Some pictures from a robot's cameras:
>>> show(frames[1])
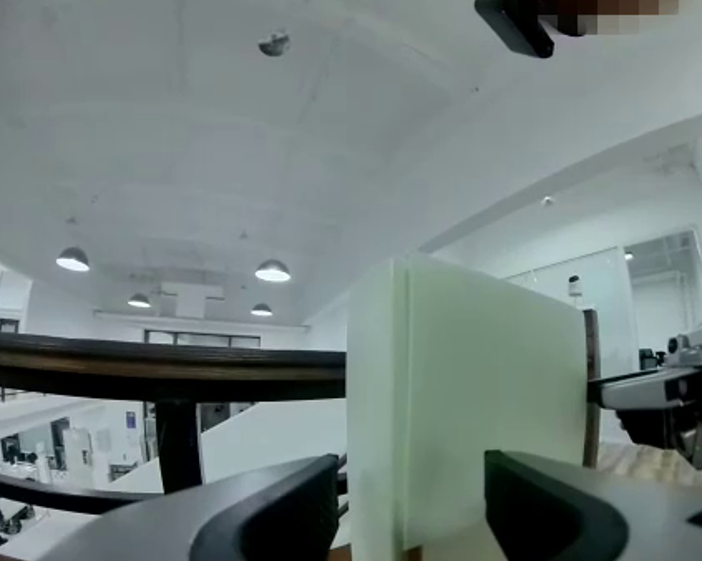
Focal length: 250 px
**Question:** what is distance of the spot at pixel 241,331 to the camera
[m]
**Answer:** Approx. 6.53 meters

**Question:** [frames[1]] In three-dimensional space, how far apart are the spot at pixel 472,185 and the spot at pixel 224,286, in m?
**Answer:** Approx. 6.16 meters

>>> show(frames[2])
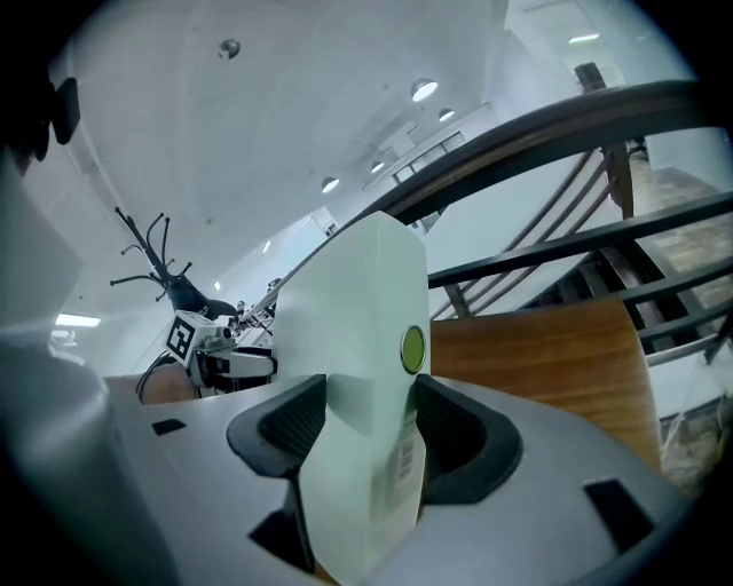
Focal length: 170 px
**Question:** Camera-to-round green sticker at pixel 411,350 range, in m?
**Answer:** Approx. 0.10 meters

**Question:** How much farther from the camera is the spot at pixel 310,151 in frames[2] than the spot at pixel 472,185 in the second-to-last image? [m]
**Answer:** 1.70 meters

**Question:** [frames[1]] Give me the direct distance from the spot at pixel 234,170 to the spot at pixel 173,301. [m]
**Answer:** Approx. 3.72 meters

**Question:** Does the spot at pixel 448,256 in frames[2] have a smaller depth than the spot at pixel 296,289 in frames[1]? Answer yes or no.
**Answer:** Yes

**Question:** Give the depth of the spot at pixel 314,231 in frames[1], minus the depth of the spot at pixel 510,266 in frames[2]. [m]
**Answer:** 4.67 meters

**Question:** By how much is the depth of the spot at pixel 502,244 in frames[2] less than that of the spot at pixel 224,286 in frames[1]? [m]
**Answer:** 4.97 meters

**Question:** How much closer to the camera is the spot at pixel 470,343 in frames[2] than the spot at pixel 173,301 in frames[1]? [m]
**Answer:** 5.22 meters

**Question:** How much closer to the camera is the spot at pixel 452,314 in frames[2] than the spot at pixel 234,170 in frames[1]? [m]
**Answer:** 1.24 meters

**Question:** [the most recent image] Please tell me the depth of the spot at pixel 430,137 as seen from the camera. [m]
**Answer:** Approx. 4.69 meters

